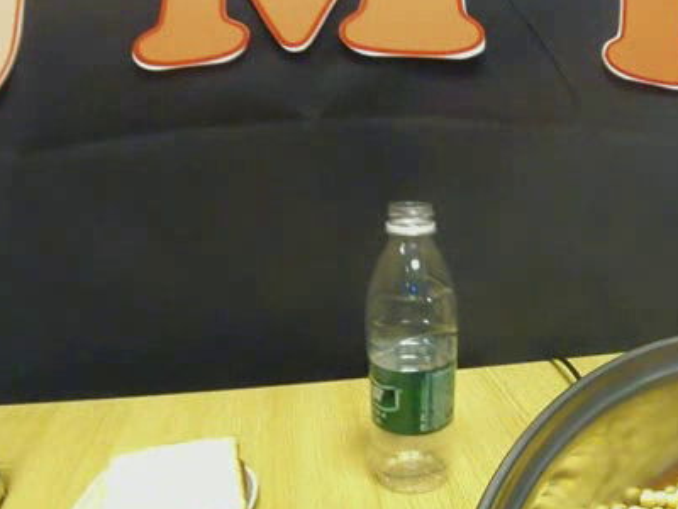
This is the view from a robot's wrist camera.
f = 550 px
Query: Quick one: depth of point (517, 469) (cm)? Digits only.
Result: 13.1
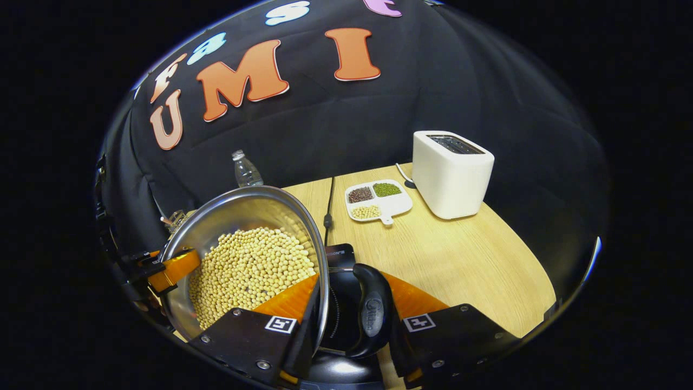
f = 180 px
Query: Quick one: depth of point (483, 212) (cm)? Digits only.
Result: 32.8
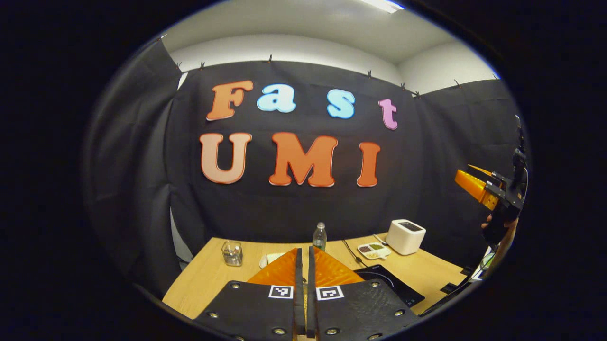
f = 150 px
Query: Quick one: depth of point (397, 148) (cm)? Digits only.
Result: 70.2
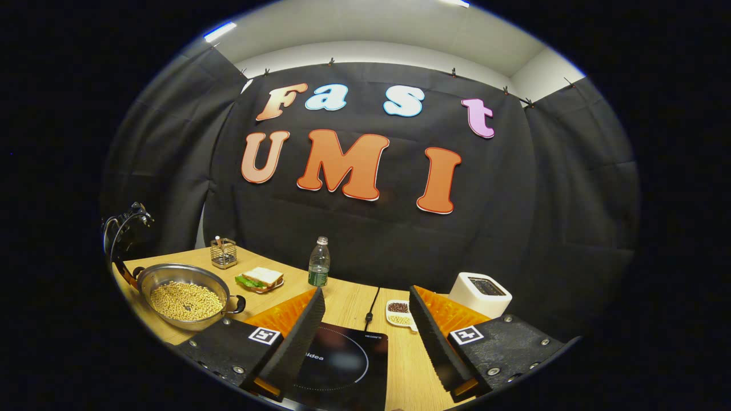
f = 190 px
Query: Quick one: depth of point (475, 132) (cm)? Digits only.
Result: 69.8
